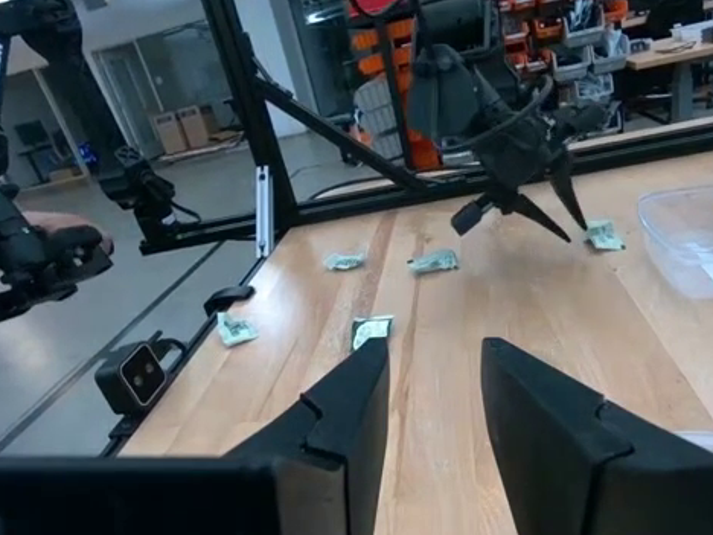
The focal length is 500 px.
Work out how far the point at [383, 311] is from the camera's viewpoint. Answer in mm.
489 mm
How far does the point at [398, 441] lie from the point of view of this shot (mm)?
327 mm
Figure out whether the point at [540, 512] or the point at [687, 240] is nearer the camera.
The point at [540, 512]
Less than 300 mm from the camera: is that where the point at [669, 203] is? Answer yes or no.
No
Work out how much farther the point at [617, 29] lies from the camera than the point at [492, 398] does. Answer in mm.
1701 mm
